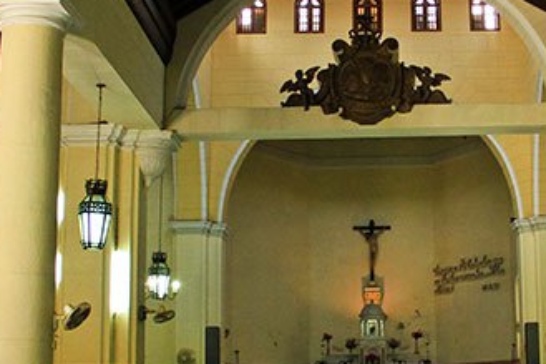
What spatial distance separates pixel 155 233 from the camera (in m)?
22.5

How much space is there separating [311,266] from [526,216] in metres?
10.7

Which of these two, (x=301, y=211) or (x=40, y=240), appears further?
(x=301, y=211)

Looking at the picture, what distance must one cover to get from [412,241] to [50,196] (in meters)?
23.3

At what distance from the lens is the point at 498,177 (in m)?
29.3

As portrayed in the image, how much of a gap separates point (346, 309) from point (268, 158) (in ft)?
17.7

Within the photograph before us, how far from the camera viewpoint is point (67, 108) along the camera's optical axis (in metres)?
14.7

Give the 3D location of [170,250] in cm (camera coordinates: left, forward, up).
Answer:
(237, 2352, -159)

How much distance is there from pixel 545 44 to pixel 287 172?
16.5 m

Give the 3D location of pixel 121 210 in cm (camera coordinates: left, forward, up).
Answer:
(215, 1455, -41)

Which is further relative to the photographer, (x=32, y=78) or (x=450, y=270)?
(x=450, y=270)

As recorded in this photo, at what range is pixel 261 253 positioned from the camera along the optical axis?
30226mm

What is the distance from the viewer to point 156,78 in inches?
591

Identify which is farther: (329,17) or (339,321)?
(339,321)

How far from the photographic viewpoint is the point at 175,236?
23798 mm

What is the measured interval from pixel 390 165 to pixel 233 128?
55.5ft

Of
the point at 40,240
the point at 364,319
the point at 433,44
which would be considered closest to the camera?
the point at 40,240

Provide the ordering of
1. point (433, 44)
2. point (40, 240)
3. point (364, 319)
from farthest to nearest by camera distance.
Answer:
point (364, 319) → point (433, 44) → point (40, 240)

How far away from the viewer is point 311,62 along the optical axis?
962 inches

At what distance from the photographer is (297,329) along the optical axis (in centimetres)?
3070

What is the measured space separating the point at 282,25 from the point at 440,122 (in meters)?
10.0

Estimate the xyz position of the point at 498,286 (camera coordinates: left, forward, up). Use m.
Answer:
(-6.61, 28.64, -3.07)

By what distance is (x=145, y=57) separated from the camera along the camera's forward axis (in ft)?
46.1
